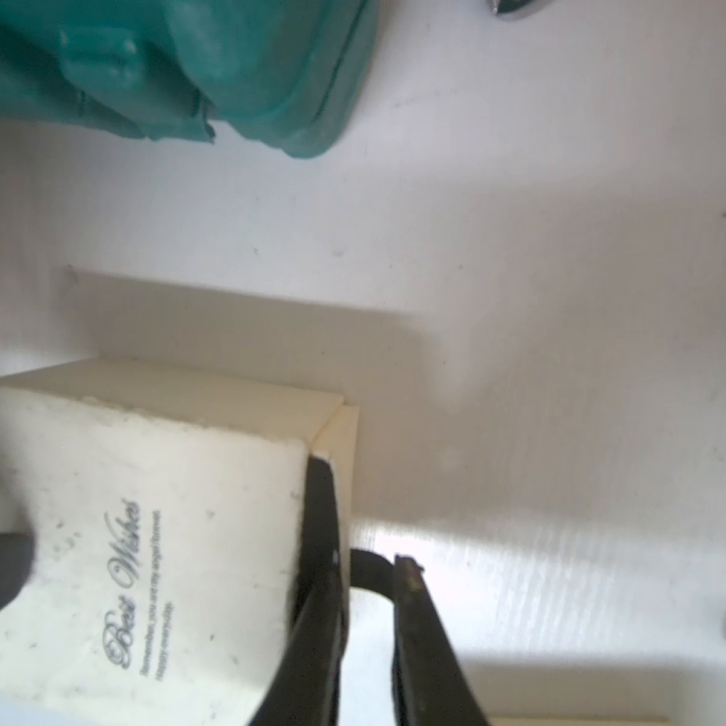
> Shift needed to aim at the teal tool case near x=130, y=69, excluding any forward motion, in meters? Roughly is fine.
0.04 left / 0.10 up
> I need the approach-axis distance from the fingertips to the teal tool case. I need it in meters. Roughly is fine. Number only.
0.02
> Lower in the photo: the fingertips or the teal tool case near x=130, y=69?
the fingertips
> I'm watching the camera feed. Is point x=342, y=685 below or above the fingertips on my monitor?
below
